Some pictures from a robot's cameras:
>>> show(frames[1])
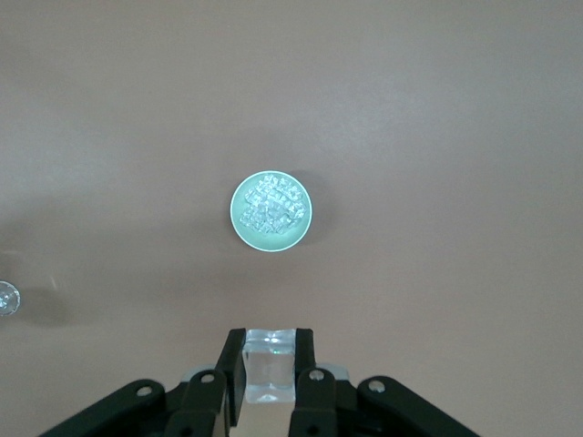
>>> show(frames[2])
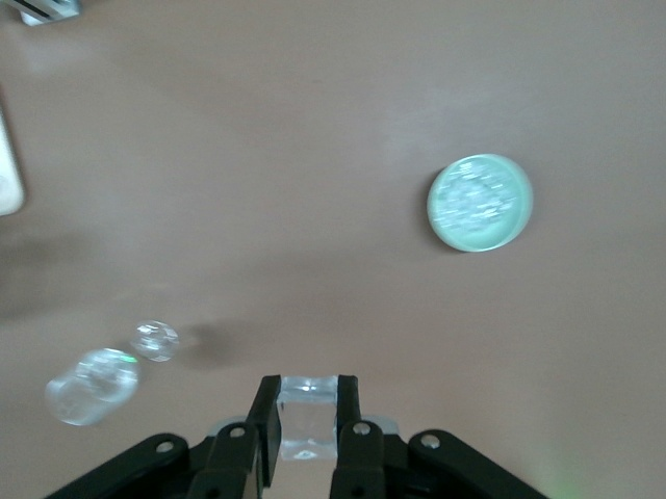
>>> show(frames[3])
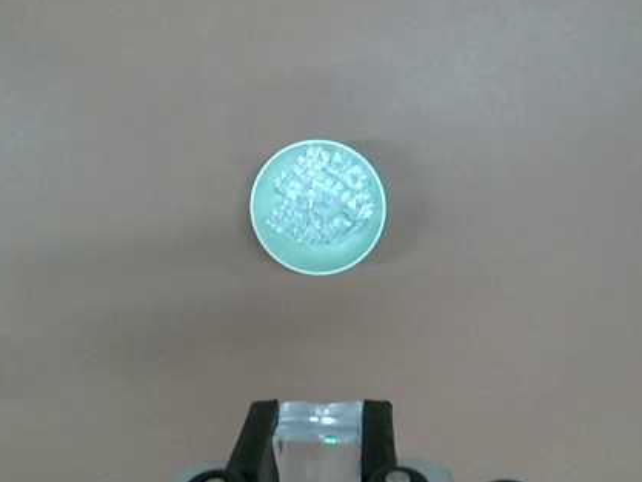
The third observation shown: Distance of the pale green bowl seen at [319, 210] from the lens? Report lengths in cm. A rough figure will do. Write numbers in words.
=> sixty-one centimetres
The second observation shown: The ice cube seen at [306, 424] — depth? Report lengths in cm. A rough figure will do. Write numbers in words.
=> fifteen centimetres
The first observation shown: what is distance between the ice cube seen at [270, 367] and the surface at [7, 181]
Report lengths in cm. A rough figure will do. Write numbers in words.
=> seventy-two centimetres
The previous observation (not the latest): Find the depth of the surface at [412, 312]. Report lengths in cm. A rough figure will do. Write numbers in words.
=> sixty-four centimetres
